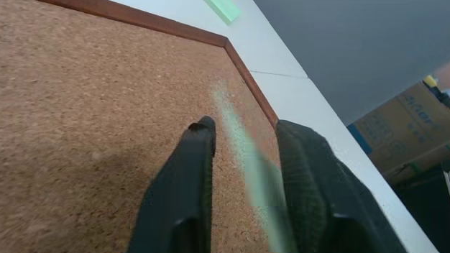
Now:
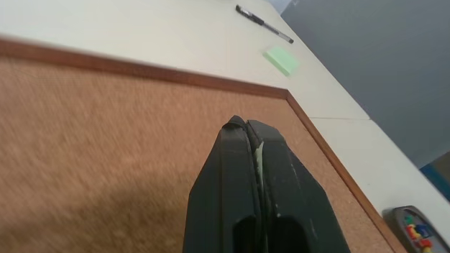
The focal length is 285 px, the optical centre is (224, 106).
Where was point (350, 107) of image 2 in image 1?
[290, 64]
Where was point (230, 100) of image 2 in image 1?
[155, 41]
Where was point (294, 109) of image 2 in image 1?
[232, 59]
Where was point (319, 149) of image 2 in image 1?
[256, 104]
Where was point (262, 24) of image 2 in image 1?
out of view
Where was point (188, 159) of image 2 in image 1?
[86, 109]
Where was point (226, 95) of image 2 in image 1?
[151, 34]
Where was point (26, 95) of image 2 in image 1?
out of view
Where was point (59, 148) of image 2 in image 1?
out of view
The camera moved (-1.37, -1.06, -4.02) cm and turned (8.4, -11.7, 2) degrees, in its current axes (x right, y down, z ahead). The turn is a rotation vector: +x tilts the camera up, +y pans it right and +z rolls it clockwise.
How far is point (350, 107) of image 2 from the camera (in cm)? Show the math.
Same point in image 1: (290, 64)
Lens distortion: small
Corrected for the turn = (290, 64) rotated by (-8.4, 11.7, -2) degrees = (353, 101)
Shift in y = 101 - 107 = -6 px, too small to triangulate
Estimated depth ~ 52.9 cm
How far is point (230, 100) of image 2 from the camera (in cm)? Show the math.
Same point in image 1: (155, 41)
Lens distortion: small
Corrected for the turn = (155, 41) rotated by (-8.4, 11.7, -2) degrees = (214, 86)
Shift in x = 214 - 230 = -16 px
Pixels from centre = 214 - 224 = -10 px
Depth = (focal length * move right - pixels from centre * move ahead) / shift = (285 * (-1.37) - (-10) * (-4.02)) / (-16) = (-390.45 - 40.2) / (-16) = -430.65 / (-16) = 26.9 cm
